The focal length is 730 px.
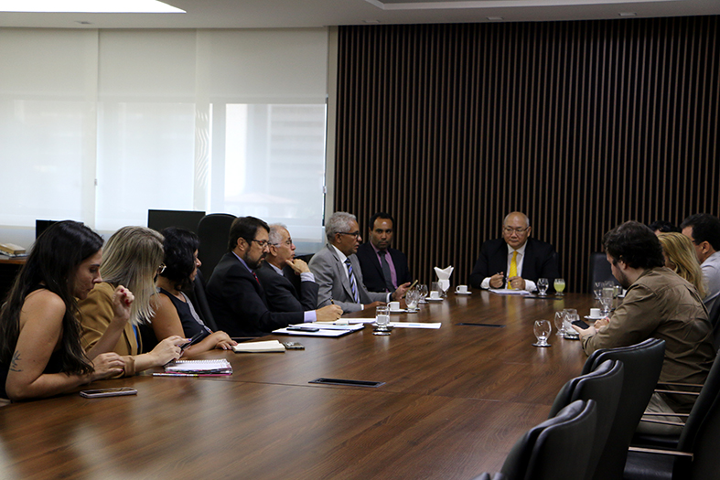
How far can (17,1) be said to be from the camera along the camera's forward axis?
814 cm

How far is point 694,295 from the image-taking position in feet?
11.0

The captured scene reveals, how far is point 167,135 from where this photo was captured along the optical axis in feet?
28.4

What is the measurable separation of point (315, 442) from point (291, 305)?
112 inches

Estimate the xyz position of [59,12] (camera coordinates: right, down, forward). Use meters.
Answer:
(-3.23, -2.45, 7.86)

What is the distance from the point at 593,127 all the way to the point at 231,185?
4098 millimetres

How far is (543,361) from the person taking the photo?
10.9ft

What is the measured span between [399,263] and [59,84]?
15.8 ft

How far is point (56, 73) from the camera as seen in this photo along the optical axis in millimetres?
8812

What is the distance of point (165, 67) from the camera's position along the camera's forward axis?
8602 millimetres

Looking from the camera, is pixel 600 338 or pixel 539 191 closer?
pixel 600 338

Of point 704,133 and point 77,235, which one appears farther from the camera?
point 704,133

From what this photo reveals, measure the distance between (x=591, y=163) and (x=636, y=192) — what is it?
55 cm

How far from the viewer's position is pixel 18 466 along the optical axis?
176 cm

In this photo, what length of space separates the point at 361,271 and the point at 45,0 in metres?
4.69

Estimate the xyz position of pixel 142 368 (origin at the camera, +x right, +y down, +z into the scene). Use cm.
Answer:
(-85, 50, 286)

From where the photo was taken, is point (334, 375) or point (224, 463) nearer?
point (224, 463)

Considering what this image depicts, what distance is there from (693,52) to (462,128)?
2427 millimetres

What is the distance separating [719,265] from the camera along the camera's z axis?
516 cm

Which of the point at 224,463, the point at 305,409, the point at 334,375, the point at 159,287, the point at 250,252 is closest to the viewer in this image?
the point at 224,463

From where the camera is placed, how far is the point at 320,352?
346 centimetres

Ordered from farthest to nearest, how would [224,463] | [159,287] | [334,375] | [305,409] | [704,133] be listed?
1. [704,133]
2. [159,287]
3. [334,375]
4. [305,409]
5. [224,463]

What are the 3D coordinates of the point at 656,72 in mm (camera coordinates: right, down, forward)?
(3053, -1724, 7516)
